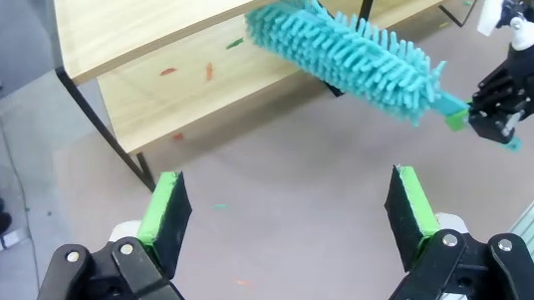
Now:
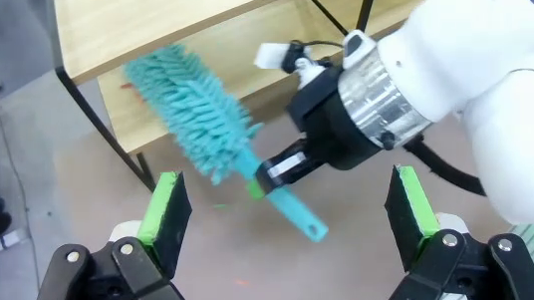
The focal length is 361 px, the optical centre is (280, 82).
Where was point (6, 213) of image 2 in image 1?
[6, 213]
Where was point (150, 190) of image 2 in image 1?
[150, 190]
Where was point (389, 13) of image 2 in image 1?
[387, 13]
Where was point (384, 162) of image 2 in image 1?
[384, 162]
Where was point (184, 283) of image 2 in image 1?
[184, 282]
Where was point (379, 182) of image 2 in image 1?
[379, 182]
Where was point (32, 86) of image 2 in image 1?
[32, 86]
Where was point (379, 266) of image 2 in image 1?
[379, 266]
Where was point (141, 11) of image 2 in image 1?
[142, 11]
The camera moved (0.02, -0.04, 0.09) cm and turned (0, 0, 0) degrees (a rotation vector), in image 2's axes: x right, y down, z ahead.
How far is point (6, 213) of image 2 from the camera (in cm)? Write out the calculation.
In image 1: (6, 213)
Lens distortion: too large to triangulate
Depth by eye ≈ 126.7 cm
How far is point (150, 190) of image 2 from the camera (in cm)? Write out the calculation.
In image 1: (150, 190)
Lens distortion: too large to triangulate
Depth by eye ≈ 60.4 cm
